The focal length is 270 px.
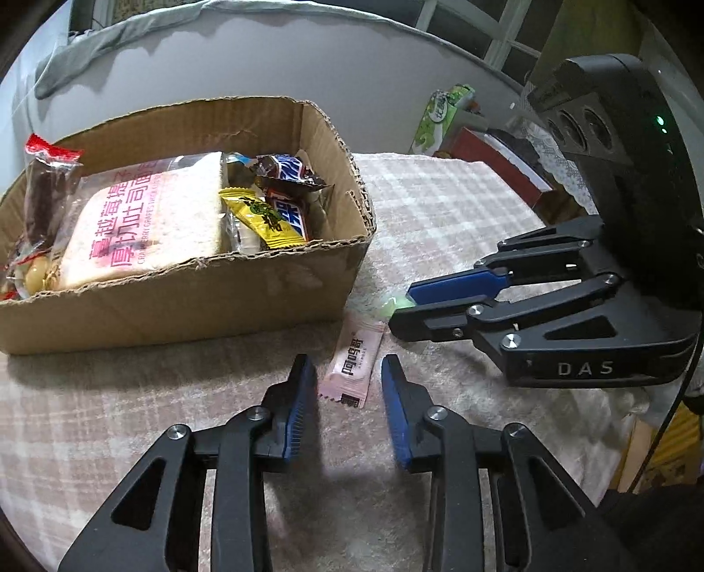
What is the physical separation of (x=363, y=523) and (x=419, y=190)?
260 millimetres

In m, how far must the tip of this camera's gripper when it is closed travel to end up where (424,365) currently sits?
0.04

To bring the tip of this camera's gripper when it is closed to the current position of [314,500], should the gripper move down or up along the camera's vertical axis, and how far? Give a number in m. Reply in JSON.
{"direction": "down", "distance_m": 0.055}

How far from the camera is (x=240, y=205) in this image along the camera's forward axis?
11.8 centimetres

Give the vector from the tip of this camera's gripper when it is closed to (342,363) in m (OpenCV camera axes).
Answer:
(-0.002, 0.001, 0.002)

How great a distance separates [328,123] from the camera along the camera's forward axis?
5.58 inches

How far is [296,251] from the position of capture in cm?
8.3

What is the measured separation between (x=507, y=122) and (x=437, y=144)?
505 mm

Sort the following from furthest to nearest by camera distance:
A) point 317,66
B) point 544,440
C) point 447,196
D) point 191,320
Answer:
point 317,66
point 447,196
point 544,440
point 191,320

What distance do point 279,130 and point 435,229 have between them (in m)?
0.15

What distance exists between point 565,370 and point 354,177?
0.12m

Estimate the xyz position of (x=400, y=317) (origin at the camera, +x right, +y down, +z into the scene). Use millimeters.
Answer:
(27, 13, 134)

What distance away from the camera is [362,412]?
0.12 meters

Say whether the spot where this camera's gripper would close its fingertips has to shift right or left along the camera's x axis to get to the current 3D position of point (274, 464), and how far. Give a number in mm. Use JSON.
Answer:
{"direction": "left", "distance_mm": 21}

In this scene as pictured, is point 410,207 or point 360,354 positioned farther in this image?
point 410,207

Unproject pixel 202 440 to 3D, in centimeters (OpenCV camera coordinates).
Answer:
(-4.6, 4.7, 6.8)

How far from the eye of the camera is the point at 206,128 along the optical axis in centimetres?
16.5

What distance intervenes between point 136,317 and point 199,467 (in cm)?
6.1

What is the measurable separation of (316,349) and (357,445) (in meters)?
0.05

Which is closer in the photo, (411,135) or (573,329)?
(573,329)

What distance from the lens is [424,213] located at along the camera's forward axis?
220 mm

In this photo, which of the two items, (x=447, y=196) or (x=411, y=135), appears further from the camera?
(x=411, y=135)

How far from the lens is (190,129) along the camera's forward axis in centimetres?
16.0

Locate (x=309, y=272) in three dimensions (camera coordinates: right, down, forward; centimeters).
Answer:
(-1.3, -0.7, 9.5)

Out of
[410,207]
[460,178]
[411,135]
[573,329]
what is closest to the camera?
[573,329]

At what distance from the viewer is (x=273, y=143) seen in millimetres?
196

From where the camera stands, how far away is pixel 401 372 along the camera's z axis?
4.10 inches
